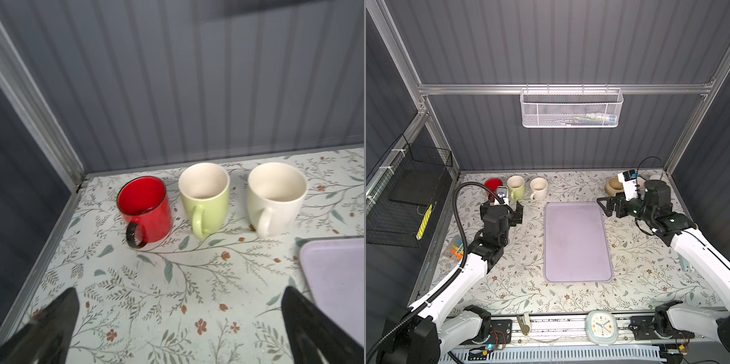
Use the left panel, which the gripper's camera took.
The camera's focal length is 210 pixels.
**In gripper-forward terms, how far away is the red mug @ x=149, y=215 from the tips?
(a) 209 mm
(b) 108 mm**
(a) 209 mm

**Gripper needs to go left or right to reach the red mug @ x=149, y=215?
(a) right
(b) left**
(b) left

